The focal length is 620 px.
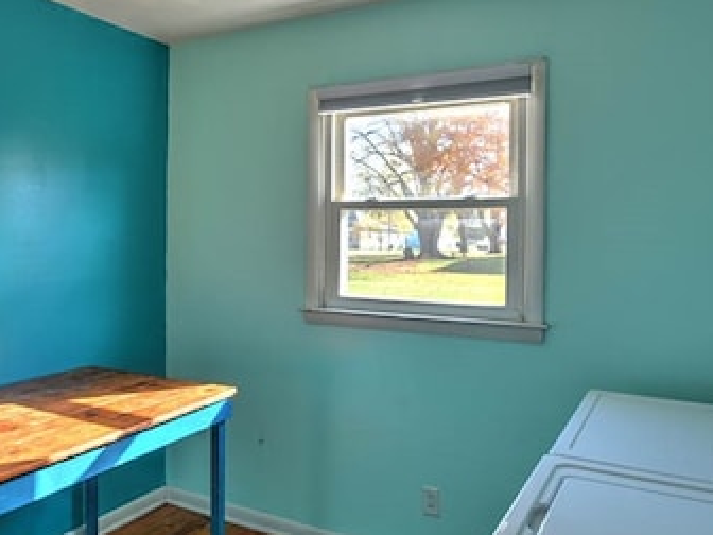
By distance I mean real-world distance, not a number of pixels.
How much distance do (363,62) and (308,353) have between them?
1315 mm

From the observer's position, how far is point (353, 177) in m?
2.84

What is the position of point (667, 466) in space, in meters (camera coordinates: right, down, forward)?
(0.74, 0.47, 1.59)

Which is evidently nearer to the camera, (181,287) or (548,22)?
(548,22)

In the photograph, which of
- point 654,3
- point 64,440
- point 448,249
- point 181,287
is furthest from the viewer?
point 181,287

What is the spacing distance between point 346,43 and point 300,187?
67 cm

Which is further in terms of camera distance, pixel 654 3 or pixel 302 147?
pixel 302 147

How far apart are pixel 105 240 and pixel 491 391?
1848 millimetres

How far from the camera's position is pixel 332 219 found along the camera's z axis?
9.30ft

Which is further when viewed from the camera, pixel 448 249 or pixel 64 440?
pixel 448 249

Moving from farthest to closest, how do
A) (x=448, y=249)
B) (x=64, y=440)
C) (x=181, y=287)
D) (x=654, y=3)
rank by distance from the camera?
1. (x=181, y=287)
2. (x=448, y=249)
3. (x=654, y=3)
4. (x=64, y=440)

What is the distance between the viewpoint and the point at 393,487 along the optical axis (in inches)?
106

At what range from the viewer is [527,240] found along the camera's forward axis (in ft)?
7.95

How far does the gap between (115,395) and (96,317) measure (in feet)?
2.18

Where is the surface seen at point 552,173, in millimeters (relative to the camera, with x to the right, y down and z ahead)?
(719, -354, 2380)

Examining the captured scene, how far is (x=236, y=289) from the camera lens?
3.02 m

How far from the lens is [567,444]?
1.72m

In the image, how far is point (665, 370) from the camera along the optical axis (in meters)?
2.25

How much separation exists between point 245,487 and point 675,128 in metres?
2.38

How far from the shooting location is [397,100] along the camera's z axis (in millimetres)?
2619

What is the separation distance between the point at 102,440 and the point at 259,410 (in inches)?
46.4

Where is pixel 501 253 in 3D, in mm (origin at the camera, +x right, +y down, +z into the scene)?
(570, -59, 2552)

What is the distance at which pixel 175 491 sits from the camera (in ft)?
10.6
